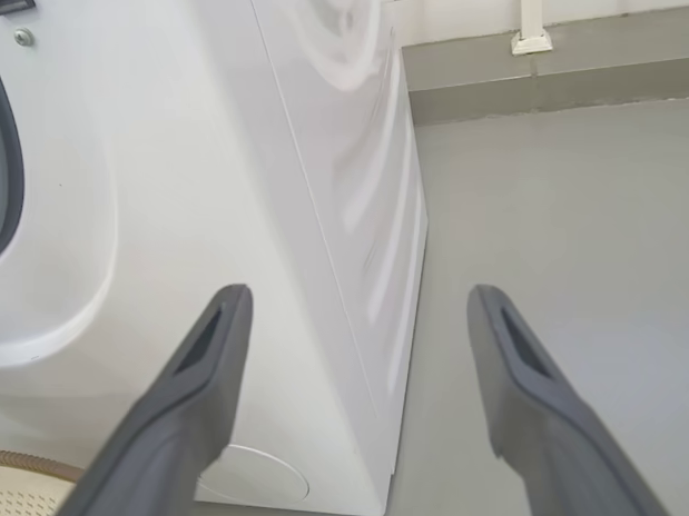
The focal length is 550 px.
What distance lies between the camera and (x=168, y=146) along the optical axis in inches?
9.44

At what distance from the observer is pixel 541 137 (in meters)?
0.856

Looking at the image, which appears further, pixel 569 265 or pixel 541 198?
pixel 541 198

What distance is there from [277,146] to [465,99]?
2.418ft

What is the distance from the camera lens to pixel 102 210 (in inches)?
11.52

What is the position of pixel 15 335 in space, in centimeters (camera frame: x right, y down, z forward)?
(-23.5, 5.5, 39.5)

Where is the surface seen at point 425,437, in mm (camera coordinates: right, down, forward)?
(76, 165, 522)

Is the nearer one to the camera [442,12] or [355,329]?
[355,329]

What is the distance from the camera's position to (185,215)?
0.265m

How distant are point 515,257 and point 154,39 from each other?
55.2 centimetres

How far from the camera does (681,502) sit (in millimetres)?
423

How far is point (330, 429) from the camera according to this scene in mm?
371

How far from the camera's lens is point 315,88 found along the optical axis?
0.310 m

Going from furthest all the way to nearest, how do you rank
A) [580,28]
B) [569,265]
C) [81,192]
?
[580,28], [569,265], [81,192]

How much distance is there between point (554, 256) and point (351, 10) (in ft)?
1.340

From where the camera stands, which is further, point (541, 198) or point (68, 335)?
point (541, 198)

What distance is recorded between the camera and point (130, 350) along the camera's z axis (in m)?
0.354

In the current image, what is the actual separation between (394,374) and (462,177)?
0.422m

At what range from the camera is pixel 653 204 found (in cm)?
68.2

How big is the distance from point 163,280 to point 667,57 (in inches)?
33.75

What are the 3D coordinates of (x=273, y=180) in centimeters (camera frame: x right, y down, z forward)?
(-3.3, -3.7, 25.7)

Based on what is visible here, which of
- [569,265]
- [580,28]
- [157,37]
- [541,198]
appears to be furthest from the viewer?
[580,28]
